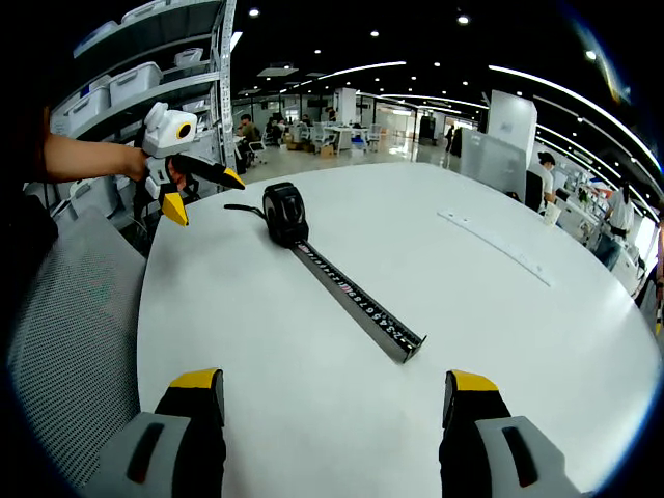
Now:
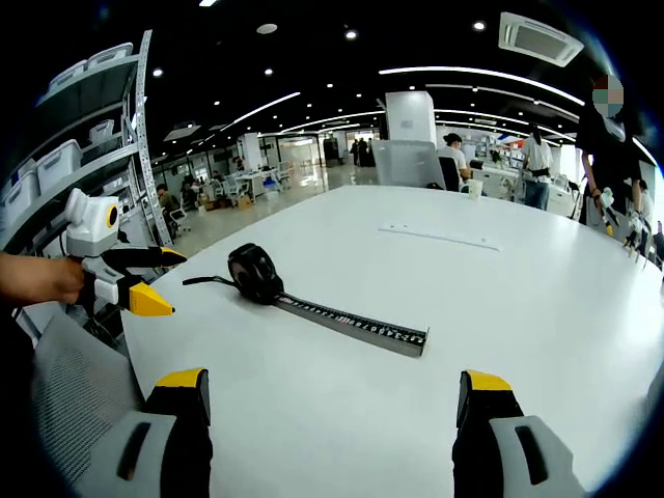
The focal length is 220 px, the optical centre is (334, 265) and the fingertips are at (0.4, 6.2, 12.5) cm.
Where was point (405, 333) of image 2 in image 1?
[399, 330]
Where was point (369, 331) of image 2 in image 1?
[364, 311]
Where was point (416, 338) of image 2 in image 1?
[408, 341]
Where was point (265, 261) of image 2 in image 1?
[294, 203]
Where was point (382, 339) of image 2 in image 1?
[373, 326]
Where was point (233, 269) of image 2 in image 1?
[265, 203]
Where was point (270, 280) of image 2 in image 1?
[295, 224]
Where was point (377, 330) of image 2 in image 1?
[372, 313]
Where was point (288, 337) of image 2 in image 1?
[287, 285]
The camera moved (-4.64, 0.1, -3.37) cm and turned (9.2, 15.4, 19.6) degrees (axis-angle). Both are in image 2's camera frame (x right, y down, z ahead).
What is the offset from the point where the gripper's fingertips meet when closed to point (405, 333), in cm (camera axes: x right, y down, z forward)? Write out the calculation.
Same point in image 1: (399, 330)
Lens distortion: small
Corrected for the turn = (399, 330) rotated by (-9.2, -15.4, -19.6) degrees = (365, 349)
Disparity in x = 365 − 405 = -40 px
Pixels from centre = 365 − 334 = 31 px
Depth = (focal length × move right − pixels from centre × move ahead) / disparity = (220 × (-4.64) − 31 × (-3.37)) / (-40) = (-1020.8 − (-104.47)) / (-40) = -916.33 / (-40) = 22.9 cm
Right of the camera ≈ 7.9 cm
Down from the camera ≈ 7.6 cm
Offset = (right, down, depth) − fingertips = (7.9, 7.6, 22.9) − (0.4, 6.2, 12.5) = (7.5, 1.4, 10.4) cm
If I closed now, would that point be between the fingertips? no
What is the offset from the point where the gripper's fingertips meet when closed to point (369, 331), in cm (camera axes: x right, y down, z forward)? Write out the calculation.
Same point in image 1: (364, 311)
Lens distortion: small
Corrected for the turn = (364, 311) rotated by (-9.2, -15.4, -19.6) degrees = (326, 345)
Disparity in x = 326 − 369 = -43 px
Pixels from centre = 326 − 334 = -8 px
Depth = (focal length × move right − pixels from centre × move ahead) / disparity = (220 × (-4.64) − (-8) × (-3.37)) / (-43) = (-1020.8 − 26.96) / (-43) = -1047.76 / (-43) = 24.4 cm
Right of the camera ≈ 4.0 cm
Down from the camera ≈ 7.6 cm
Offset = (right, down, depth) − fingertips = (4.0, 7.6, 24.4) − (0.4, 6.2, 12.5) = (3.6, 1.4, 11.9) cm
If I closed now, would that point be between the fingertips? no
